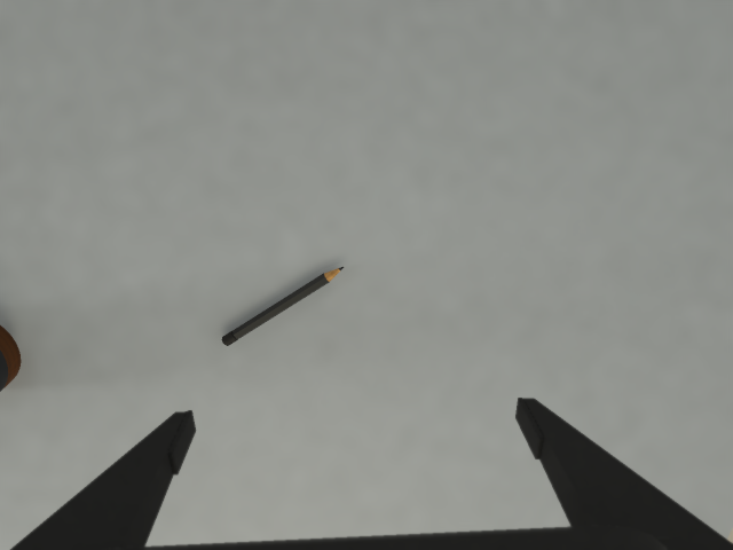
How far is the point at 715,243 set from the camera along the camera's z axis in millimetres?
348

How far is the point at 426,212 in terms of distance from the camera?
1.071 feet

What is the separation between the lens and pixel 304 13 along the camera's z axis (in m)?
0.276

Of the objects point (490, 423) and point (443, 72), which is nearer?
point (443, 72)

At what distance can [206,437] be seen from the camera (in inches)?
15.31

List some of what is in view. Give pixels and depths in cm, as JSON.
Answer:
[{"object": "pencil", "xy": [280, 307], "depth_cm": 34.0}]

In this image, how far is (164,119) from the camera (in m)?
0.294

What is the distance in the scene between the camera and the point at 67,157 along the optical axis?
0.983 feet

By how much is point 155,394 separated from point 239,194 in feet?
0.573

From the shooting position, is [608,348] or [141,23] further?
[608,348]

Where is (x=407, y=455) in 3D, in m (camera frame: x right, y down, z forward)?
(0.034, 0.153, 0.408)

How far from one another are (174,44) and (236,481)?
33.5 centimetres

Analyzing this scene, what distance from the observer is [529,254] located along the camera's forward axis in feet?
1.125

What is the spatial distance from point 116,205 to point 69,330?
10.4 centimetres

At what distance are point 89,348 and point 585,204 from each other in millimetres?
368

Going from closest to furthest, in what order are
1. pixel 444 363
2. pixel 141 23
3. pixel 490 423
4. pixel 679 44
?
pixel 141 23 < pixel 679 44 < pixel 444 363 < pixel 490 423

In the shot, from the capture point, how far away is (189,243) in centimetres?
32.6

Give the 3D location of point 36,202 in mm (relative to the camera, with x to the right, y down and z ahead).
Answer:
(-212, -47, 309)
